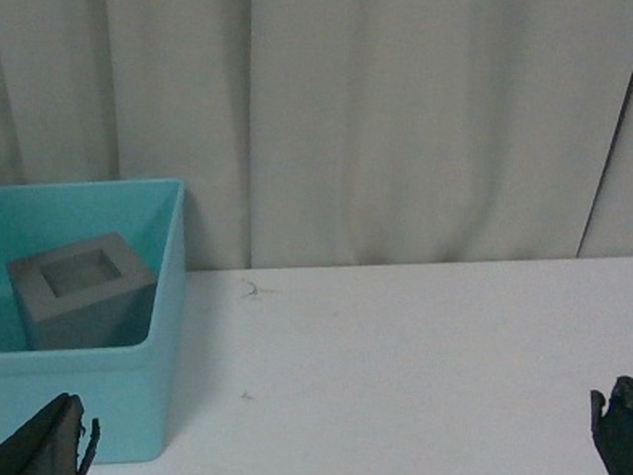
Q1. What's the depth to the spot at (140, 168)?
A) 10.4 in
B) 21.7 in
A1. B

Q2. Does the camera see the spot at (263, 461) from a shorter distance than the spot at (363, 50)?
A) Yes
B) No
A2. A

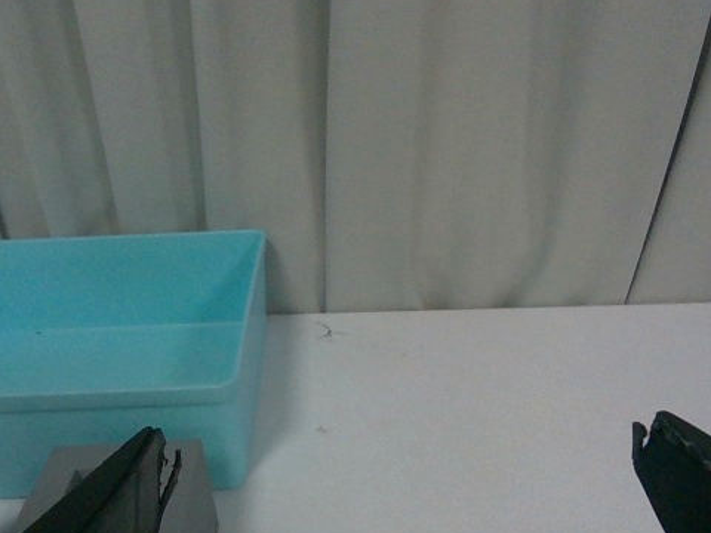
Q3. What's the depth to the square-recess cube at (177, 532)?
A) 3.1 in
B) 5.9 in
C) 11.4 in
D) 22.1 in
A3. C

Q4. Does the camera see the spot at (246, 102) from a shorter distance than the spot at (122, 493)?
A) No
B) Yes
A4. A

